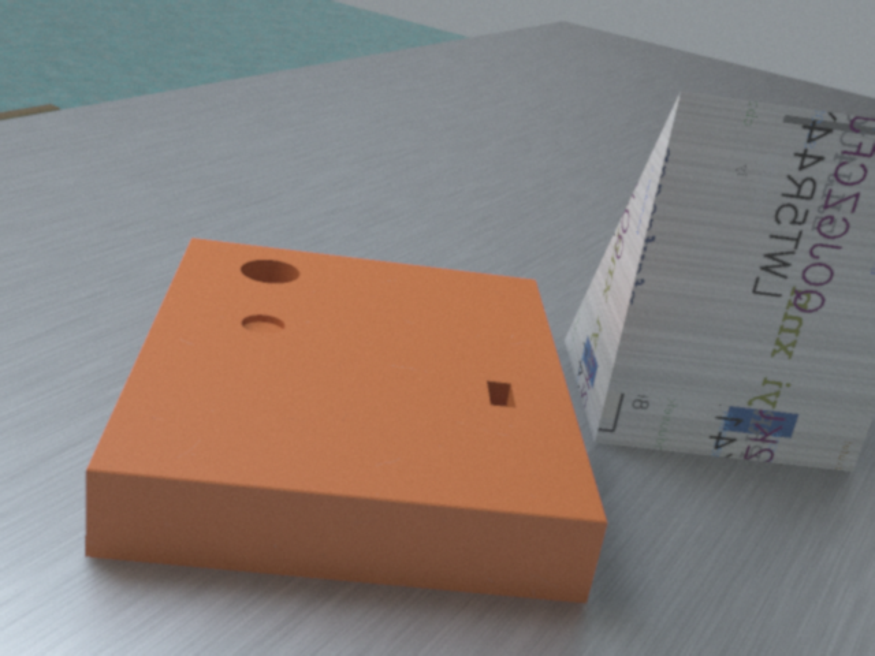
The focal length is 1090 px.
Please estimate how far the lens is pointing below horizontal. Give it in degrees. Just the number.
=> 25
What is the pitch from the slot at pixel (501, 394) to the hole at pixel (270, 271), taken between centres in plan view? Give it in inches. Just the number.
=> 4.9
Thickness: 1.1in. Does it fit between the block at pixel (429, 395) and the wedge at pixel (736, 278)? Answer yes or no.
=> No.
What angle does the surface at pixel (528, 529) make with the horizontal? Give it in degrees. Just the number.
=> 90
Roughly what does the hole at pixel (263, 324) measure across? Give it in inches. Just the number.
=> 0.7
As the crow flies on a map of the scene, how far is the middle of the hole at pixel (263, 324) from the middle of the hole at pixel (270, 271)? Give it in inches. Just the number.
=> 2.0
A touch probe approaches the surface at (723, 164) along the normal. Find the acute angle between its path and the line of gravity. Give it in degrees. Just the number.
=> 90
